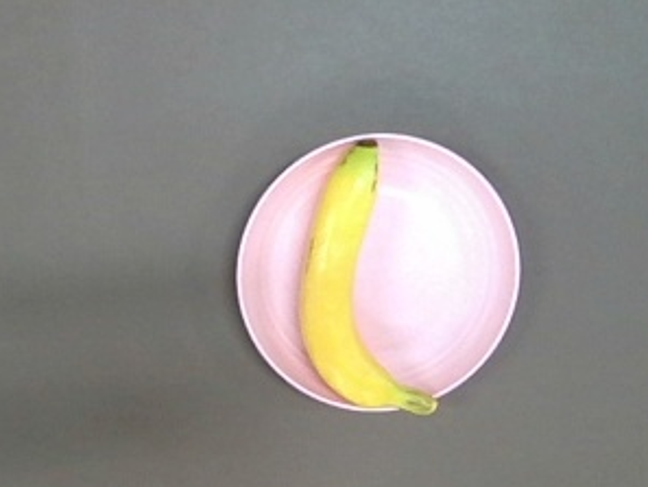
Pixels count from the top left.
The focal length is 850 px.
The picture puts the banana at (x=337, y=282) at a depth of 585 mm.
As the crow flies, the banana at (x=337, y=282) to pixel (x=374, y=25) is 180 mm.
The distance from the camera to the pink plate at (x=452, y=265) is 623 mm.
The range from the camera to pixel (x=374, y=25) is 603 mm.
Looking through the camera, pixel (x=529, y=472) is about 655 mm away.
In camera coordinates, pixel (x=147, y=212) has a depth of 609 mm.
